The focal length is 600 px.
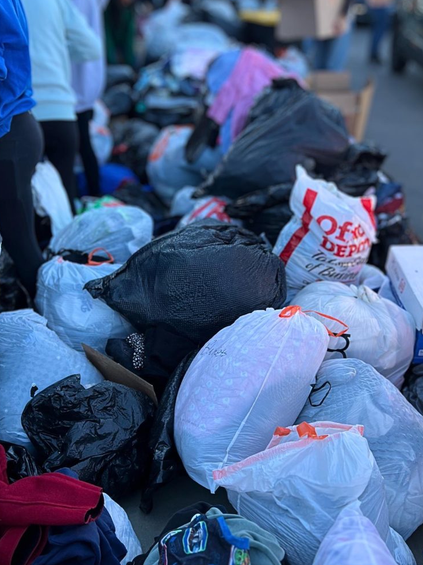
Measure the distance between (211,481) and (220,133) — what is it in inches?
105

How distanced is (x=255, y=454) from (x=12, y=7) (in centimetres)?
176

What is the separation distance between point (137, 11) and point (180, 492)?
10196 millimetres

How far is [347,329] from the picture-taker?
7.35 feet

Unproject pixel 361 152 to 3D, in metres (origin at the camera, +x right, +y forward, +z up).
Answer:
(0.89, 3.59, 0.77)

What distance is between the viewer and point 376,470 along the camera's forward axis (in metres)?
1.71

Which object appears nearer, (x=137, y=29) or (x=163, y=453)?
(x=163, y=453)

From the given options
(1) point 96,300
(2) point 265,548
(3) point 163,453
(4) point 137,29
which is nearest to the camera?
(2) point 265,548

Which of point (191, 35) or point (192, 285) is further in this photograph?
point (191, 35)

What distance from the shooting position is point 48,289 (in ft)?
8.32

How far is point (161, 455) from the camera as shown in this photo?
6.66 feet

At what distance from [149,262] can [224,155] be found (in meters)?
1.44

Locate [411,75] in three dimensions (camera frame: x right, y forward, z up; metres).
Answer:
(2.91, 8.83, 3.00)

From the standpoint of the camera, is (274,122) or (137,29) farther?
(137,29)

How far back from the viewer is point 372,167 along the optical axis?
3.60 meters

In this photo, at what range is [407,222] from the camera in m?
3.45

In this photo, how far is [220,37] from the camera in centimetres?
751

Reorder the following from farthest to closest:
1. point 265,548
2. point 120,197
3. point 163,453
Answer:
point 120,197 → point 163,453 → point 265,548

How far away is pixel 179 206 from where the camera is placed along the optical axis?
363 centimetres

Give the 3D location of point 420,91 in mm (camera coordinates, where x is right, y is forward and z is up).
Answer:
(2738, 7933, 2487)

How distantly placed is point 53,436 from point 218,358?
62 cm

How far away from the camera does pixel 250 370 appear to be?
1.94 m

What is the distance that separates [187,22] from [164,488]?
800cm
